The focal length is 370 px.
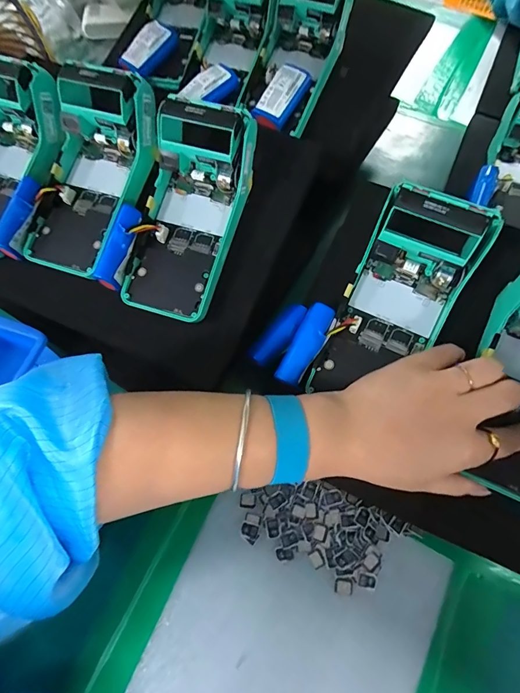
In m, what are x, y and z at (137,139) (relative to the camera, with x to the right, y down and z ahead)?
(-0.107, -0.181, 0.321)

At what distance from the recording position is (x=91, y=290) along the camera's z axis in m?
0.35

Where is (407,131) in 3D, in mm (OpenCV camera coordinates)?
(205, -299, 511)

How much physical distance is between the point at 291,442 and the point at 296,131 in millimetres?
337

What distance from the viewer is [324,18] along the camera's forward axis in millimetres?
393

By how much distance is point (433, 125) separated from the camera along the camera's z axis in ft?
1.71

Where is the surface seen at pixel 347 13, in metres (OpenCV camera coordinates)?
(0.093, -0.353, 0.389)

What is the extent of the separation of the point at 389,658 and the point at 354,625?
3.1 centimetres

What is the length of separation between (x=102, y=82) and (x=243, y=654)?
46.3 centimetres

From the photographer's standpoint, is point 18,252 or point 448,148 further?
point 448,148

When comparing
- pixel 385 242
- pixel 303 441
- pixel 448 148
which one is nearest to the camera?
pixel 303 441

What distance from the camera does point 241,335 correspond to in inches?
12.78

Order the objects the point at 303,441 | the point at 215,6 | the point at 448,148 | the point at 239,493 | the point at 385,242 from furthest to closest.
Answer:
the point at 448,148 > the point at 215,6 > the point at 239,493 > the point at 385,242 > the point at 303,441

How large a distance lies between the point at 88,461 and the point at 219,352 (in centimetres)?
16.6

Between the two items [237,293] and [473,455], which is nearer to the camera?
[473,455]

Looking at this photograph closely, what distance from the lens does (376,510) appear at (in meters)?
0.32

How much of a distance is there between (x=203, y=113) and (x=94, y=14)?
0.47 meters

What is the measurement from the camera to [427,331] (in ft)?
0.94

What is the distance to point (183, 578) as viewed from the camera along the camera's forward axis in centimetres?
30.0

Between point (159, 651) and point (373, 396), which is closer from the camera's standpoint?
point (373, 396)

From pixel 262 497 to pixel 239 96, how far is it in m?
0.42

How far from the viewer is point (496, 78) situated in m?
0.55

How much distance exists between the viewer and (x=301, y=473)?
0.762ft
